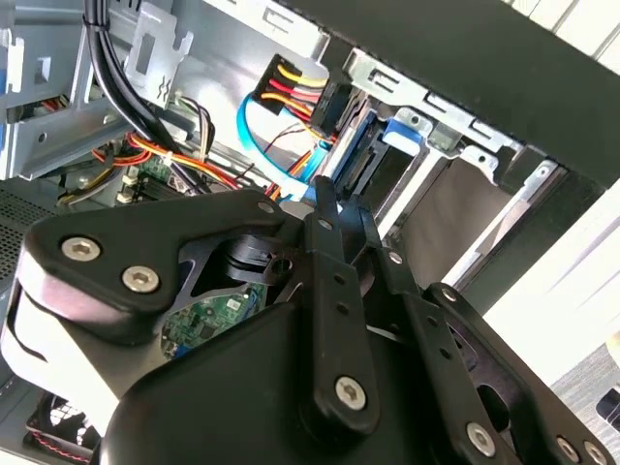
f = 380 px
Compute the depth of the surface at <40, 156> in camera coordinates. I'd say 21.9 centimeters.
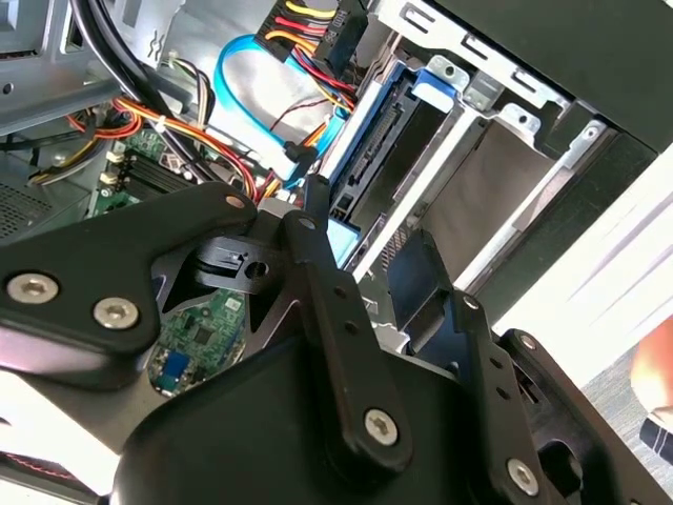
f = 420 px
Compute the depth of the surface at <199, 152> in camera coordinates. I'd say 27.1 centimeters.
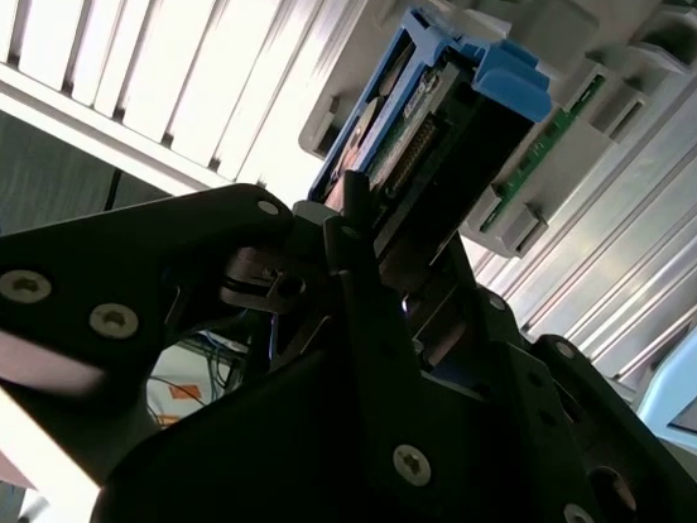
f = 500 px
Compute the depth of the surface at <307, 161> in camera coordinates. I'd say 39.8 centimeters.
